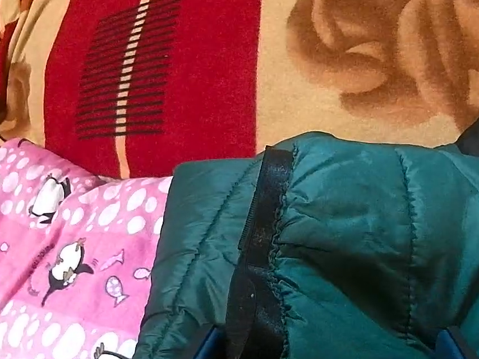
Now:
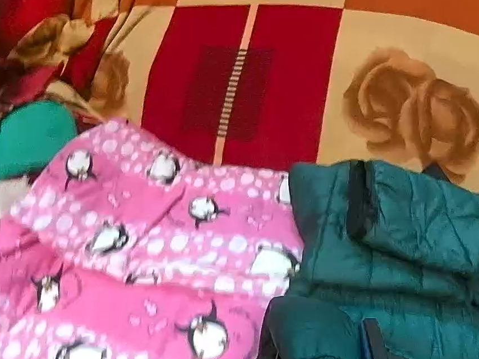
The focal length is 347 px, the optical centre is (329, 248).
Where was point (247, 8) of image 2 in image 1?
out of view
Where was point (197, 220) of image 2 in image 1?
[51, 288]
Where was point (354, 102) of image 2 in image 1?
[307, 29]
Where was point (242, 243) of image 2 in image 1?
[78, 339]
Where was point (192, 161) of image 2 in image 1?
[91, 178]
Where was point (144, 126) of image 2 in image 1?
[46, 143]
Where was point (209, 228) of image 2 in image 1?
[53, 306]
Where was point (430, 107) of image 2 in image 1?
[455, 13]
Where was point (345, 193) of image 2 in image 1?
[230, 225]
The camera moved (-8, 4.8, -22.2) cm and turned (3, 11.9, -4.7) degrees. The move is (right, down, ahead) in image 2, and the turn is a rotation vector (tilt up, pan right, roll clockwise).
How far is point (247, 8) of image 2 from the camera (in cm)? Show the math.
Same point in image 1: out of view, so can't triangulate
Depth by eye ≈ 40.9 cm
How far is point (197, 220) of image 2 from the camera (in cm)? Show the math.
Same point in image 1: (51, 288)
Lens distortion: too large to triangulate
Depth by eye ≈ 35.5 cm
